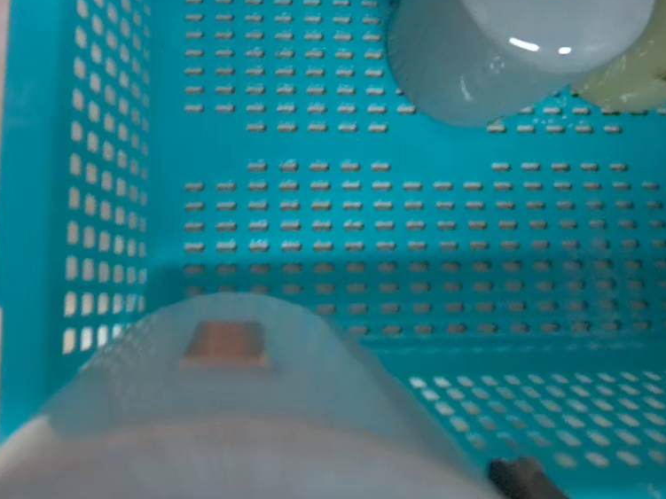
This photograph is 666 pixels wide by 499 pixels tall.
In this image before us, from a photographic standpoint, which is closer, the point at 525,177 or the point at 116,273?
the point at 116,273

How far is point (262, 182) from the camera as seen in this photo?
28.4 centimetres

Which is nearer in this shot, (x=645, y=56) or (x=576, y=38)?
(x=576, y=38)

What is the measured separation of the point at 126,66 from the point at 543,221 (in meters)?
0.211

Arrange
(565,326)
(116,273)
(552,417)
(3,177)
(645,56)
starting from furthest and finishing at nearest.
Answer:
(565,326)
(645,56)
(552,417)
(116,273)
(3,177)

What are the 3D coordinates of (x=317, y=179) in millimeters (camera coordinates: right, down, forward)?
(-9, -33, 291)

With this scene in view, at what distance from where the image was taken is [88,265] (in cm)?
19.2

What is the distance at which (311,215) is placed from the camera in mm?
289

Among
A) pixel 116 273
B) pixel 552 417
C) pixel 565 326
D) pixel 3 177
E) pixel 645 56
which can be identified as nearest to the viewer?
pixel 3 177

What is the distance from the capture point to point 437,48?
254mm

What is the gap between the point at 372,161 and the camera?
0.979 ft

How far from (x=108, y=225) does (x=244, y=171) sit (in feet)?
0.285

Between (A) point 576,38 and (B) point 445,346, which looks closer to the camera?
(A) point 576,38

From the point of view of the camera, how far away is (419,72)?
278 millimetres

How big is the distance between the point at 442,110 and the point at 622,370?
5.20 inches

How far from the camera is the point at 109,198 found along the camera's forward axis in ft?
0.698

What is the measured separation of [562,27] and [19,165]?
0.193 m

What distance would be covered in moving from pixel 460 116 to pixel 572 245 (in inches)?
3.30

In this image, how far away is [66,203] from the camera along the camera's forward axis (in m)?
0.174

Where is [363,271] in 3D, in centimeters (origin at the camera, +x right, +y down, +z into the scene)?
(1.2, 0.8, 29.3)

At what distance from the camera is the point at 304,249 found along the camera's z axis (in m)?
0.287

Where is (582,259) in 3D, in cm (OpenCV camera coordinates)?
(11.7, 0.2, 31.9)

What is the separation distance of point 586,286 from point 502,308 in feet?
0.144
